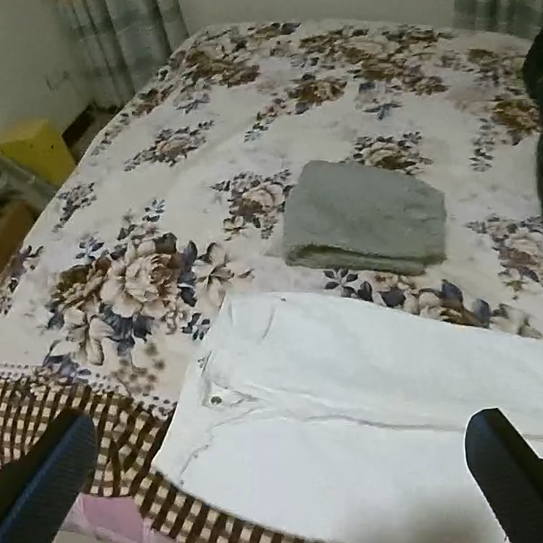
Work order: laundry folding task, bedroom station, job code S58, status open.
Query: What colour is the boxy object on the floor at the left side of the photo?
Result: The boxy object at the left is yellow.
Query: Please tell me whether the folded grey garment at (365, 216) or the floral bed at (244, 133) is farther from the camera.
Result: The floral bed
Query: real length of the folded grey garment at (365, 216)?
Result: 0.299 m
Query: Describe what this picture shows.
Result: A robot's or hand-held gripper's view of a bed with a flowery cover, on which lie white trousers and a folded grey cloth.
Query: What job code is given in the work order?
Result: S58
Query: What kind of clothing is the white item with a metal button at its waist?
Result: A pair of trousers
